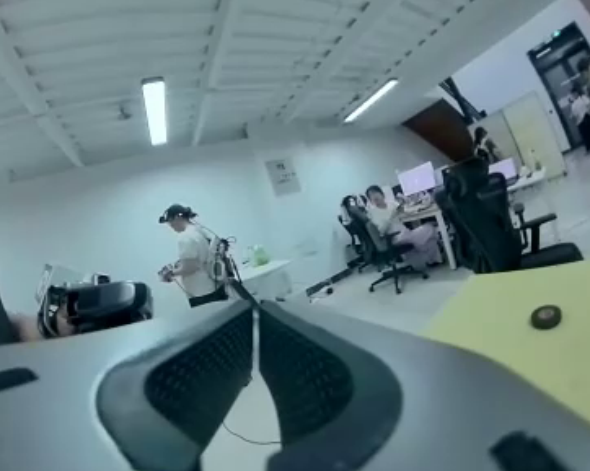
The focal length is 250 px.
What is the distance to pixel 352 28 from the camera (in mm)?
2128

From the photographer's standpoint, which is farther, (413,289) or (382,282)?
(382,282)

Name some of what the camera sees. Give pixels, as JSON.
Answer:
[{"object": "tape", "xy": [546, 315]}]

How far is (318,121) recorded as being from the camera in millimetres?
4491

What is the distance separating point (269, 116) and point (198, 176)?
161.1 centimetres

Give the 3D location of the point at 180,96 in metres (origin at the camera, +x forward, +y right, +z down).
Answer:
(2.362, -1.316, -1.600)

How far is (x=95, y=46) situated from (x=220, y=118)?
2.179 m

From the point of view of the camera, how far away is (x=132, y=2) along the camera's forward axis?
0.999 metres

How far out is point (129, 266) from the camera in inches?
114.00

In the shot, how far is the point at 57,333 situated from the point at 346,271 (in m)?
4.298

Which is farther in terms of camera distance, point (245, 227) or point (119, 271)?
point (245, 227)

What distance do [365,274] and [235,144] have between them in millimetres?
2955

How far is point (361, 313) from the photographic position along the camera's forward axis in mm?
2699

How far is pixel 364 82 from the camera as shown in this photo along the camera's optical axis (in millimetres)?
3621

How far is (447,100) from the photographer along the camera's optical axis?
4999 mm

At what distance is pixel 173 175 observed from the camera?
3260 millimetres

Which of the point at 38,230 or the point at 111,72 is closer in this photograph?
the point at 111,72

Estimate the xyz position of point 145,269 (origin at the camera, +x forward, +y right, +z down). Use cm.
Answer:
(299.1, -198.4, 53.1)
